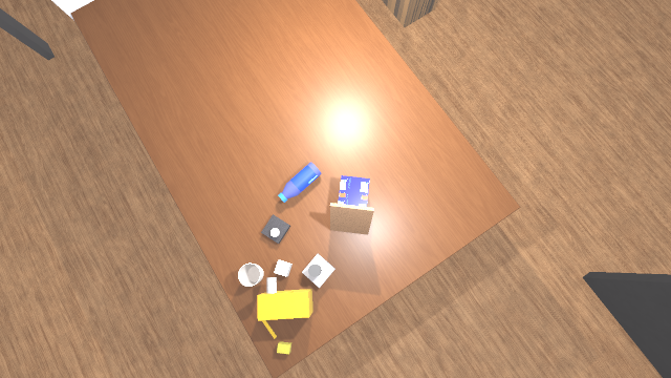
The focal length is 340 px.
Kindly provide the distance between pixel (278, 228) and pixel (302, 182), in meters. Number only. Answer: 0.155
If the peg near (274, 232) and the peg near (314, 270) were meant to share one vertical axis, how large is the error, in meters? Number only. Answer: 0.163
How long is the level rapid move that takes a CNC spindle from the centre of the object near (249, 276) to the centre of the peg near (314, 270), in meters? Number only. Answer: 0.180
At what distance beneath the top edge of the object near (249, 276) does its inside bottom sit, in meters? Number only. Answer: 0.063
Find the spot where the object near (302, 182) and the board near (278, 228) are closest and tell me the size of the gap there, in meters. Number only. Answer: 0.048
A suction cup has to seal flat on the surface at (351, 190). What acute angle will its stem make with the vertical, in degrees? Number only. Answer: 0
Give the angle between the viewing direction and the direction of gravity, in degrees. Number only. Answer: 13
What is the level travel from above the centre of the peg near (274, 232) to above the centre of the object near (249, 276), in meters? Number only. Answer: 0.132
